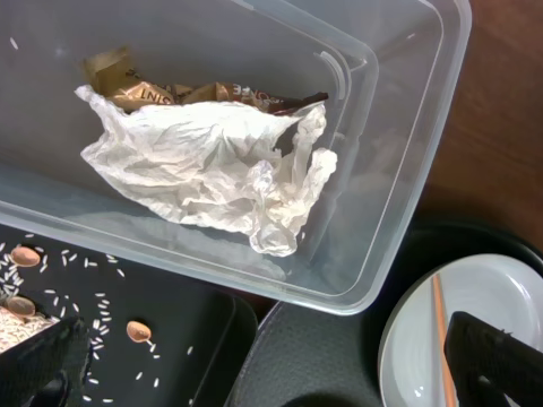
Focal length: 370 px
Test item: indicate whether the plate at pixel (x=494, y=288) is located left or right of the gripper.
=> I'm going with right.
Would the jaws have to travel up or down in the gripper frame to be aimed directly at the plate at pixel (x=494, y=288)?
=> Shift down.
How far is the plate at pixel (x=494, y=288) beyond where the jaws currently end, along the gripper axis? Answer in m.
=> 0.198 m from the fingertips.
